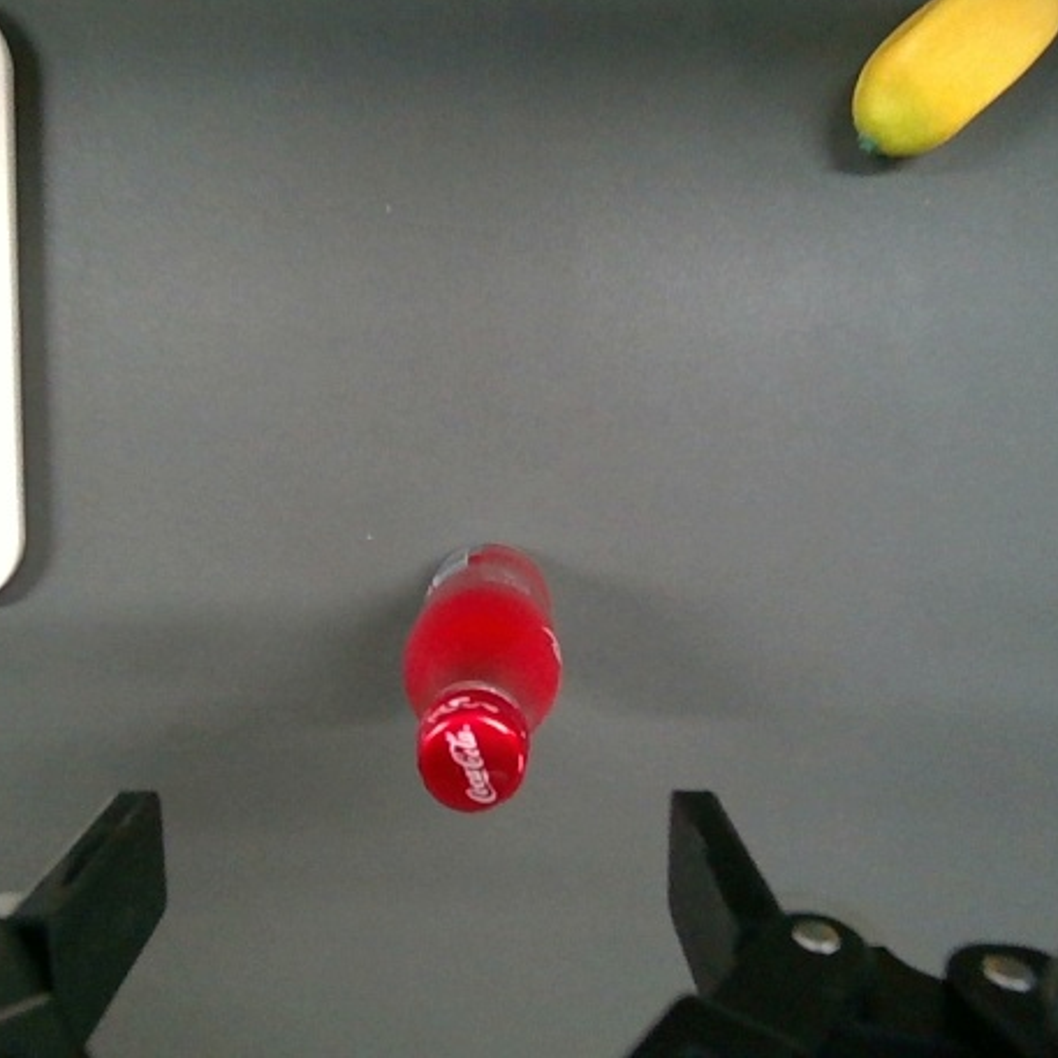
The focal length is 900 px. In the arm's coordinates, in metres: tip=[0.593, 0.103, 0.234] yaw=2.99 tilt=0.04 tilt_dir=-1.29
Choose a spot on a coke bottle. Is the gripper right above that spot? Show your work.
Coke bottle: at (480, 651)
Spot straight below the gripper: (433, 672)
Gap right in the image ≈ 0.012 m
Gap up in the image ≈ 0.001 m
Image right, in the arm's axes = (cos(yaw), sin(yaw)) = (cos(2.99), sin(2.99)) = (-0.989, 0.151)
Image up, in the arm's axes = (-sin(yaw), cos(yaw)) = (-0.151, -0.989)
Move = gap right × image right + gap up × image up = 0.012 × (-0.989, 0.151) + 0.001 × (-0.151, -0.989) = (-0.012, 0.001) m
Goal = tip + move = (0.593, 0.103) + (-0.012, 0.001) = (0.581, 0.104) m
Distance to move = √((-0.012)² + 0.001²) = 0.012 m
Lined up (within 0.02 m)? 0.012 < 0.02, so yes
